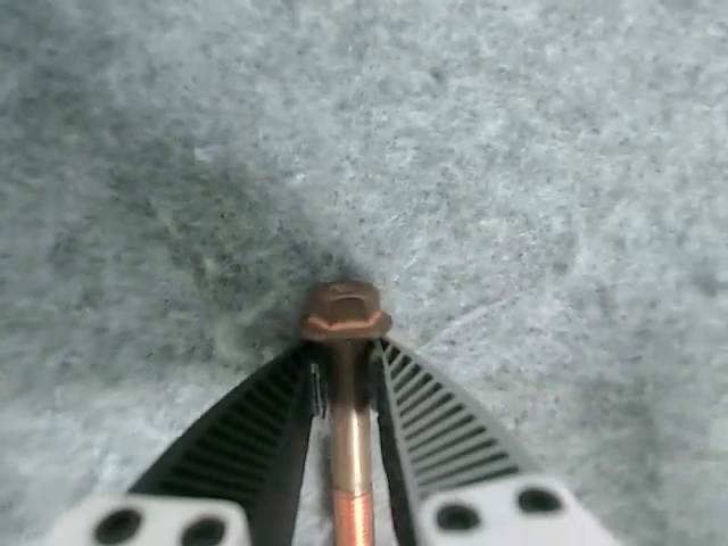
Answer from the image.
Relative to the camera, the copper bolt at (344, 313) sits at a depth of 4.4 in.
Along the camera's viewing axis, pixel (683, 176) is 4.8 in out.
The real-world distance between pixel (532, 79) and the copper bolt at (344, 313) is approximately 2.7 in.
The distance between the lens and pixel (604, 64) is 4.6 in.
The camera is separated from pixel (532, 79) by 4.6 in.
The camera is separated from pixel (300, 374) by 4.3 in.
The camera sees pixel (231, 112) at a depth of 4.4 in.
